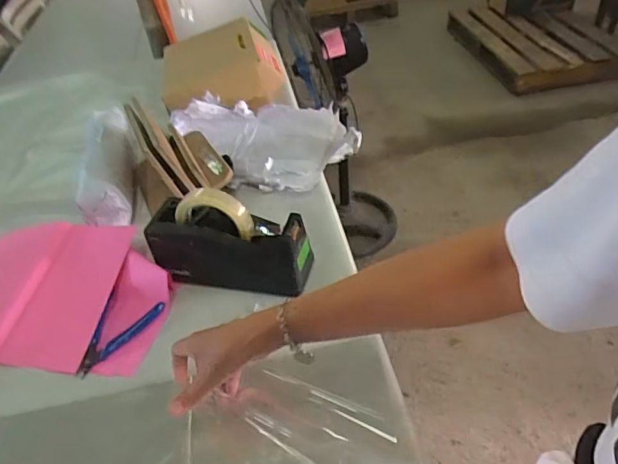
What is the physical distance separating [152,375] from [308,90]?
98.5 cm

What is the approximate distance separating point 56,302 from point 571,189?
597 millimetres

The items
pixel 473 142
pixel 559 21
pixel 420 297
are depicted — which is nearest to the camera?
pixel 420 297

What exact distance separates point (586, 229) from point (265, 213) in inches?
22.02

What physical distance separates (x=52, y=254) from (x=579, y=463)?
2.145 feet

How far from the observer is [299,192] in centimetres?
77.9

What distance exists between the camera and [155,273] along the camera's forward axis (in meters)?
0.656

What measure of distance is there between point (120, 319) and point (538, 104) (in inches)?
82.87

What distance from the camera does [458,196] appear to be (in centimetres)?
189.7

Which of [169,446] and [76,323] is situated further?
[76,323]

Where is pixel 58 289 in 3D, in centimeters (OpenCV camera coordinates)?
(-32.5, 7.4, 65.2)

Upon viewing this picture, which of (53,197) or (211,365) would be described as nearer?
(211,365)

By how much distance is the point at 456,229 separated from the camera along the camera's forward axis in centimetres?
184.4

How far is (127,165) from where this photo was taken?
81.1 centimetres

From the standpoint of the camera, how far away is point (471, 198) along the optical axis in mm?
1886

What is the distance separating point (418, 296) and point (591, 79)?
7.490 feet

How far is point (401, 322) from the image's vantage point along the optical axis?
419mm

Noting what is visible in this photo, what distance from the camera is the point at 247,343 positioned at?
1.481 feet

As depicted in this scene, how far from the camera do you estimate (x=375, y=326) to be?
42.8cm

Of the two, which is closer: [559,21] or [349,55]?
[349,55]

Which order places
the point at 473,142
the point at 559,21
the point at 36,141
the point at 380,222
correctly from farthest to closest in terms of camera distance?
1. the point at 559,21
2. the point at 473,142
3. the point at 380,222
4. the point at 36,141

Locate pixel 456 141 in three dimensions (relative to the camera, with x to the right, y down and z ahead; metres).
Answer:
(0.642, -0.394, 2.185)

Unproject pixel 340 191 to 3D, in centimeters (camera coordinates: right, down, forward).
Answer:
(11.9, -15.0, 188.0)
